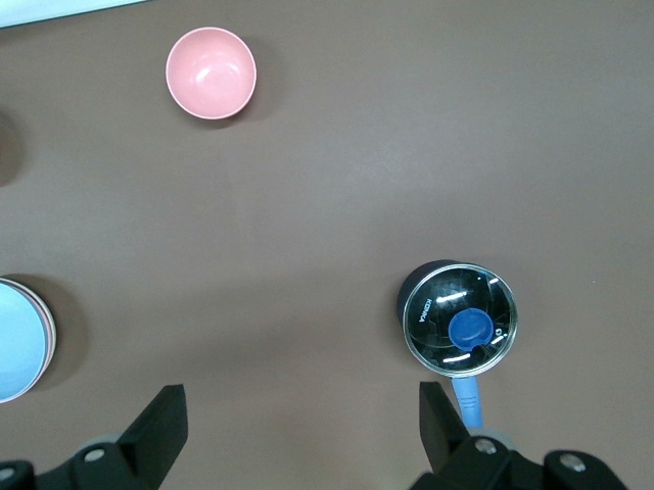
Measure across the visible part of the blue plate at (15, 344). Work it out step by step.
True span ≈ 15.7 cm
Edges: (24, 295), (24, 392)
Span in pixels = 392 - 295 = 97 px
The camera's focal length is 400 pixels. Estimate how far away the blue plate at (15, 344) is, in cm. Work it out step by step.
Distance = focal length · true span / span in pixels = 400 · 15.7 / 97 = 64.7 cm
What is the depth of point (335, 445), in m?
0.689
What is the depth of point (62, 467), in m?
0.102
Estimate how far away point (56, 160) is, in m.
0.649
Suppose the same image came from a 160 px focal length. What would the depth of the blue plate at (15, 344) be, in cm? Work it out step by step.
Distance = focal length · true span / span in pixels = 160 · 15.7 / 97 = 25.9 cm
